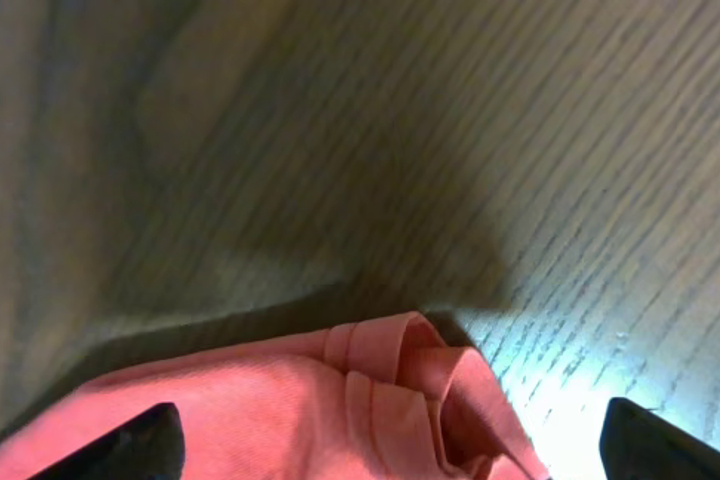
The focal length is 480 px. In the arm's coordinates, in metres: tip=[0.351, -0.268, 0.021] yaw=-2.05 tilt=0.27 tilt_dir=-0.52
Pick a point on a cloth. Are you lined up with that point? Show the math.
Cloth: at (351, 427)
Spot straight below the gripper: (387, 428)
Gap right in the picture ≈ -0.008 m
Gap up in the picture ≈ -0.002 m
Picture right, in the arm's axes = (cos(yaw), sin(yaw)) = (cos(-2.05), sin(-2.05)) = (-0.461, -0.887)
Picture up, in the arm's axes = (-sin(yaw), cos(yaw)) = (0.887, -0.461)
Move = gap right · picture right + gap up · picture up = -0.008 · (-0.461, -0.887) + (-0.002) · (0.887, -0.461) = (0.002, 0.008) m
Goal = tip + move = (0.351, -0.268) + (0.002, 0.008) = (0.353, -0.260) m
Length of the move = √(0.002² + 0.008²) = 0.008 m
Lined up (within 0.02 m)? 0.008 < 0.02, so yes
